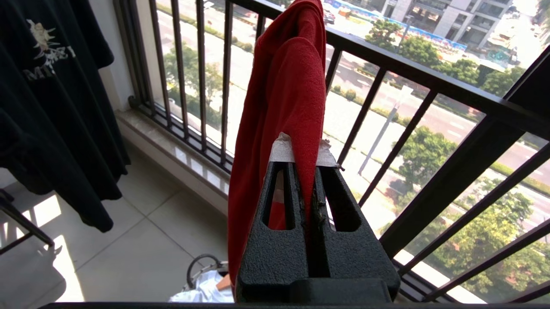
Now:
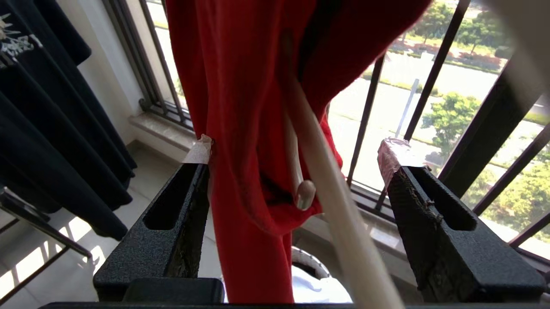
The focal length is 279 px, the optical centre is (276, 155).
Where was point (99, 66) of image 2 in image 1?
hidden
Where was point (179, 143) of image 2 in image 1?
[162, 147]
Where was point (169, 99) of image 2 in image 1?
[159, 101]
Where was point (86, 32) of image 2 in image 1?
hidden
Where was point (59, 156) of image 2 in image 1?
[60, 165]
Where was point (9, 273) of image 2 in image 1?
out of view
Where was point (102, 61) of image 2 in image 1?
hidden
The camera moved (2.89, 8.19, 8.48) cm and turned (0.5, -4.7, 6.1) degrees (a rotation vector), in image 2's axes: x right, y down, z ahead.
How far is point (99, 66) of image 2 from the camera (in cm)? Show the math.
Match in image 1: hidden, so can't triangulate
Depth by eye: about 134.3 cm
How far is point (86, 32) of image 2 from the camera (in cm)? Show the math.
Match in image 1: hidden, so can't triangulate
Depth by eye: about 120.0 cm
